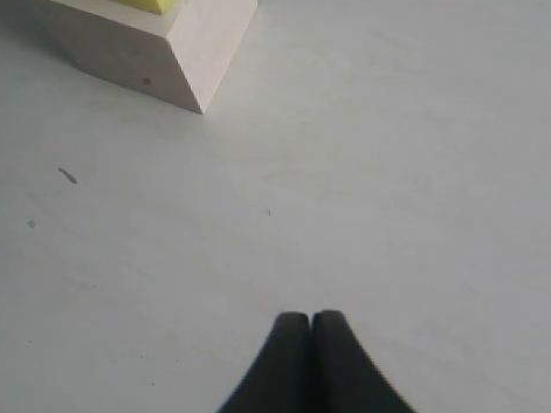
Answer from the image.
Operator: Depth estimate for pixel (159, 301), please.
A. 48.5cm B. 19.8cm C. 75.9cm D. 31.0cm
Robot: D
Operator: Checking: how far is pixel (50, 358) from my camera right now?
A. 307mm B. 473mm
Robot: A
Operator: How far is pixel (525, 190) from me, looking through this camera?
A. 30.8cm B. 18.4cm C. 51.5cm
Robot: A
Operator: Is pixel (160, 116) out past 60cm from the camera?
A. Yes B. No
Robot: B
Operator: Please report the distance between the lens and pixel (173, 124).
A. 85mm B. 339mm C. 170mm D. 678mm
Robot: B
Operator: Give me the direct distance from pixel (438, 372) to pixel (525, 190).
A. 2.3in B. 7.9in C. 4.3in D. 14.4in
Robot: C
